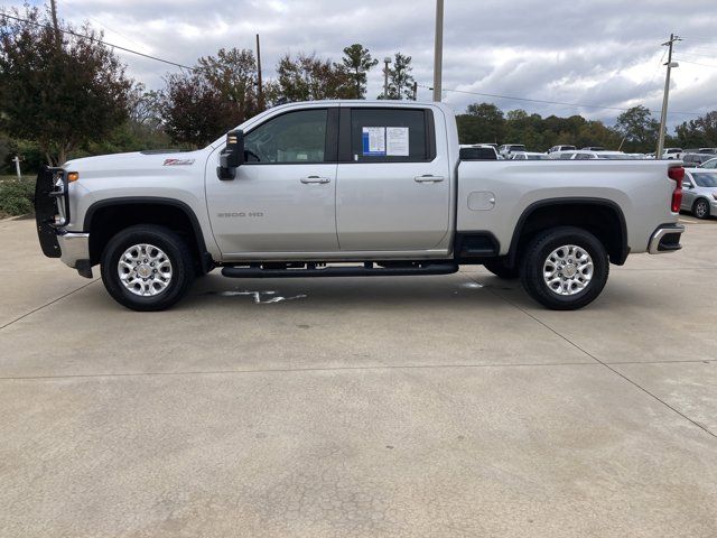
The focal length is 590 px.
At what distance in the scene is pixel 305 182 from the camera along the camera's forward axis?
18.9 feet

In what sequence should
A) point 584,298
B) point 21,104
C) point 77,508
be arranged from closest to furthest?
point 77,508 → point 584,298 → point 21,104

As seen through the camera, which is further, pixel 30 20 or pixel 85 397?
pixel 30 20

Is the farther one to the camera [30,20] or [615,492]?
[30,20]

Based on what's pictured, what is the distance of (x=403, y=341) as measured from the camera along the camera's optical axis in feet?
17.2

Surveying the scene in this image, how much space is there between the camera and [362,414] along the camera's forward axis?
3777mm

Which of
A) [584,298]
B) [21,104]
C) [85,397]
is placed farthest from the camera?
[21,104]

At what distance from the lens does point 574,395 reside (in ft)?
13.4

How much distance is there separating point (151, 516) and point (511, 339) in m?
3.51

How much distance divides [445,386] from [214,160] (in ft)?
10.4

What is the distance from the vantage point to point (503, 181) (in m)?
5.89

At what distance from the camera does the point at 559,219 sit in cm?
629

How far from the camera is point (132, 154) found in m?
6.06

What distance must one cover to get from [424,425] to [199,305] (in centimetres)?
361

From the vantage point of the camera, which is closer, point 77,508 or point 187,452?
point 77,508

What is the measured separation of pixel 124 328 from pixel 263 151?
2.16 metres

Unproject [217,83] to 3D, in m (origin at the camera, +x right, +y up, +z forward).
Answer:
(-6.89, 9.09, 29.06)

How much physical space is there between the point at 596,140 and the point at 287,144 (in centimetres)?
8220

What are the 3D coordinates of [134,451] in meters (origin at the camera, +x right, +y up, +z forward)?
(-1.25, -1.01, 3.30)

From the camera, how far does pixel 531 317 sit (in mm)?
6023

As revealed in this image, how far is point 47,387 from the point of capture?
419 centimetres

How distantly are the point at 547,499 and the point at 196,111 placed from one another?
23496 mm

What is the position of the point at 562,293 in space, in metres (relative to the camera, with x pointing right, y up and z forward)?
(2.13, -0.25, 6.19)
